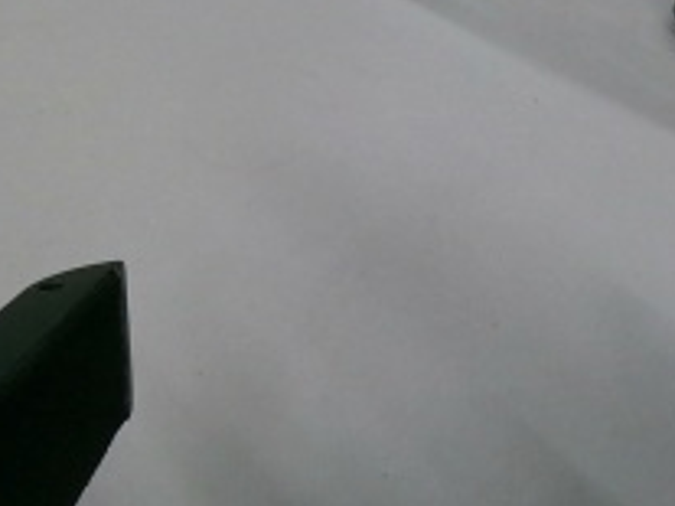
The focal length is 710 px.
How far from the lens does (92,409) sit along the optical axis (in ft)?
0.270

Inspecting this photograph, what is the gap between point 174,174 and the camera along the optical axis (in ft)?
0.562

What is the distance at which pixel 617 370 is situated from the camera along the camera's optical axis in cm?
13.1

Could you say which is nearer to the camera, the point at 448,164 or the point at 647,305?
the point at 647,305

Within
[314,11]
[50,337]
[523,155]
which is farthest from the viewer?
[314,11]

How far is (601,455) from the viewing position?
12.2 centimetres

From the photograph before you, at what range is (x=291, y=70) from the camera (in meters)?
0.191

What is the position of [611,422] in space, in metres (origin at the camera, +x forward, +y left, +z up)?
(0.125, -0.048, -0.030)

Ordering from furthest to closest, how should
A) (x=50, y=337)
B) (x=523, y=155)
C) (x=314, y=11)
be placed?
1. (x=314, y=11)
2. (x=523, y=155)
3. (x=50, y=337)

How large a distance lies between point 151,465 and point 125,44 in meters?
0.128

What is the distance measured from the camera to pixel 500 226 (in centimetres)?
15.3

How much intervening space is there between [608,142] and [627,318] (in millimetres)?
48

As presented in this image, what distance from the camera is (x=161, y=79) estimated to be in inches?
7.61

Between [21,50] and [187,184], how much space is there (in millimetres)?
81

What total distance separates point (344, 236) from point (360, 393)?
0.037 metres

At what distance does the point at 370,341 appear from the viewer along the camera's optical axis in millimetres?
139

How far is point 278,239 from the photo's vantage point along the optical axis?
0.157 meters

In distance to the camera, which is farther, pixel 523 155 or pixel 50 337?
pixel 523 155

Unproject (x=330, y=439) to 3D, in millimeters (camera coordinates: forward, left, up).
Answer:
(128, 1, -33)

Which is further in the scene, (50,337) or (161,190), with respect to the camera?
(161,190)

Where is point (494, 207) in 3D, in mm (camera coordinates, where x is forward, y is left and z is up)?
(157, -35, 10)

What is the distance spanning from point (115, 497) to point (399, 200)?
0.275ft

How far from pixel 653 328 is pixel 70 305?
0.107 metres
